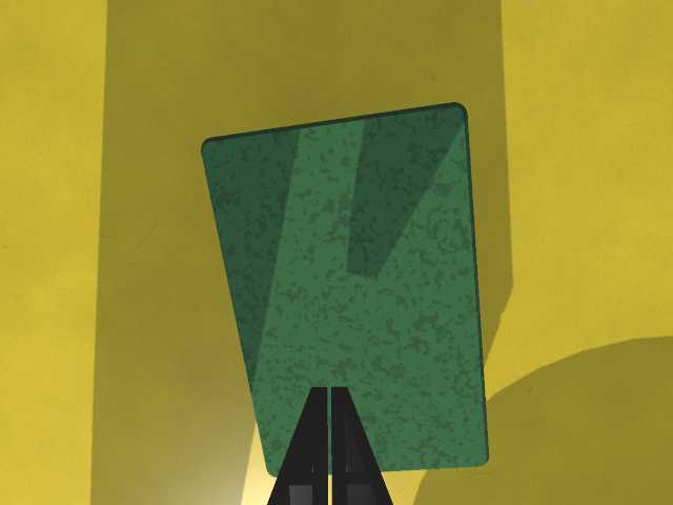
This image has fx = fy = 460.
Input: Which horizontal and vertical shift centers the end effector on the sponge @ column 358, row 279? A rough figure will do.
Output: 1 cm to the right, 2 cm up
Input: Which is closer to the hand's fingertips, the point at column 610, row 24 or the point at column 341, row 29?
A) the point at column 610, row 24
B) the point at column 341, row 29
Output: B
Input: Fingertips to the point at column 500, row 140: how far?
A) 16 cm
B) 8 cm
Output: B
Input: Determine if the end effector, advanced 4 cm along its pointing direction, would still be short of the sponge @ column 358, row 279.
A) No
B) Yes
Output: A
